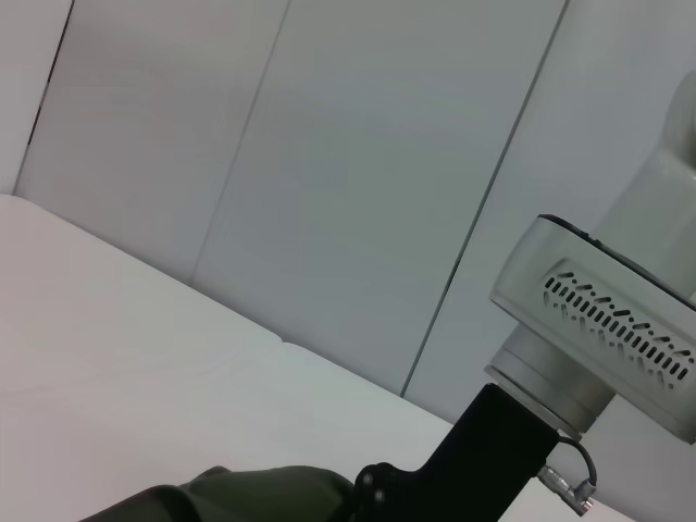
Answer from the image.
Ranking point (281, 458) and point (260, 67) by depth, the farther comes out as point (260, 67).
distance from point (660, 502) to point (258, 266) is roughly 62.0 cm
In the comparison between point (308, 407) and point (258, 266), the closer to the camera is point (308, 407).
